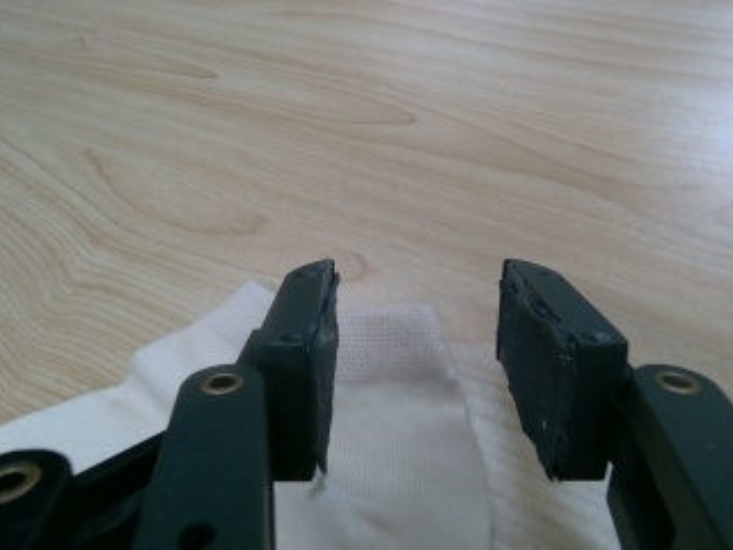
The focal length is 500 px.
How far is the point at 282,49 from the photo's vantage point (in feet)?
0.725

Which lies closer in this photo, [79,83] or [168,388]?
[168,388]

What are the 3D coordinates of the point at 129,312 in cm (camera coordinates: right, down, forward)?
(-7.4, 1.2, 15.7)

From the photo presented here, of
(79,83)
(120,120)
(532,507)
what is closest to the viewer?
(532,507)

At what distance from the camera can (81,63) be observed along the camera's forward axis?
0.824 ft

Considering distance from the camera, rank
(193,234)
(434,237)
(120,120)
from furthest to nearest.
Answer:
(120,120) > (193,234) > (434,237)

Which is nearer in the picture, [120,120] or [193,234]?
[193,234]

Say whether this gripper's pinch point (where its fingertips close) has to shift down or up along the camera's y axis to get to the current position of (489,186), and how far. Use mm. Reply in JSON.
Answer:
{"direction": "up", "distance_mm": 34}

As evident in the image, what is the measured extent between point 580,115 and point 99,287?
0.557 feet

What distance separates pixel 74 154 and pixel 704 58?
243 millimetres

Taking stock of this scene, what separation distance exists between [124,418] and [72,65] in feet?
0.690

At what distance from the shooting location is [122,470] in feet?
0.212

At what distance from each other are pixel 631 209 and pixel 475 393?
2.80 inches

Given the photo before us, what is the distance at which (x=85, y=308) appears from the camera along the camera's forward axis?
0.533 ft

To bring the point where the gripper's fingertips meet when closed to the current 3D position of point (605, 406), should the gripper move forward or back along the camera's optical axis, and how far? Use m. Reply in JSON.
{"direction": "back", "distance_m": 0.040}

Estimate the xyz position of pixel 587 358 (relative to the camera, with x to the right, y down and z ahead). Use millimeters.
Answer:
(32, 12, 70)

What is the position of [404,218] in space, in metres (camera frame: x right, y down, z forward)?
(0.012, -0.018, 0.155)

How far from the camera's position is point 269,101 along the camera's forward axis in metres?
0.202

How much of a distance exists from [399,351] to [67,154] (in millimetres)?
172

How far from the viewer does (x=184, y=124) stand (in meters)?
0.206

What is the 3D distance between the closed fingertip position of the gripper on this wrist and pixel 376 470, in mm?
41

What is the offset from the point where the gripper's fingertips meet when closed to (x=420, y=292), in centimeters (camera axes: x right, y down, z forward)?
(0.3, -0.2, 2.8)

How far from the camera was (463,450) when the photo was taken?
0.376ft

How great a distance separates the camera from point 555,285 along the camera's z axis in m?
0.087

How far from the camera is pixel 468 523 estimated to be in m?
0.107
